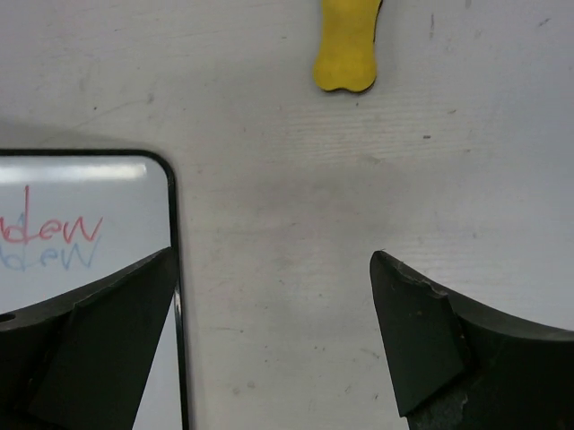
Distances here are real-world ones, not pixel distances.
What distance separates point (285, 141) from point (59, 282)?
0.801 ft

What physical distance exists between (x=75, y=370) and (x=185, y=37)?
0.819 feet

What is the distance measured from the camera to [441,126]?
9.17 inches

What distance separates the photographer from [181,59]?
0.263m

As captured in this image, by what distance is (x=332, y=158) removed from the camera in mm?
250

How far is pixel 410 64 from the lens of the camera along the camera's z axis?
0.759 feet

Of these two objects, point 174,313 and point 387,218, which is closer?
point 387,218

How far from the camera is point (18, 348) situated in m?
0.063

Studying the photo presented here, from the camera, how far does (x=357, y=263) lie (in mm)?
257

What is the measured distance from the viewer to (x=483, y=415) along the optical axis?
0.229ft

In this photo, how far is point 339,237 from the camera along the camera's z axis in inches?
10.13

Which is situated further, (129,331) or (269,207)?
(269,207)

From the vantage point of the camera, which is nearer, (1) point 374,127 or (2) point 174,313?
(1) point 374,127

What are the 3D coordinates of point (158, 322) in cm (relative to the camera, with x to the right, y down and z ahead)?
(-4.9, 3.9, 13.2)

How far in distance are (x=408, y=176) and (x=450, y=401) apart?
0.602ft

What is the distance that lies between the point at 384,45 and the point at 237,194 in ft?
0.480

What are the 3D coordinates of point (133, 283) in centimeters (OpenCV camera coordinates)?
(-4.9, 2.0, 11.0)

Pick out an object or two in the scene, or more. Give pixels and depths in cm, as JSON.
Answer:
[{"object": "yellow eraser", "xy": [348, 45], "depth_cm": 22.1}]
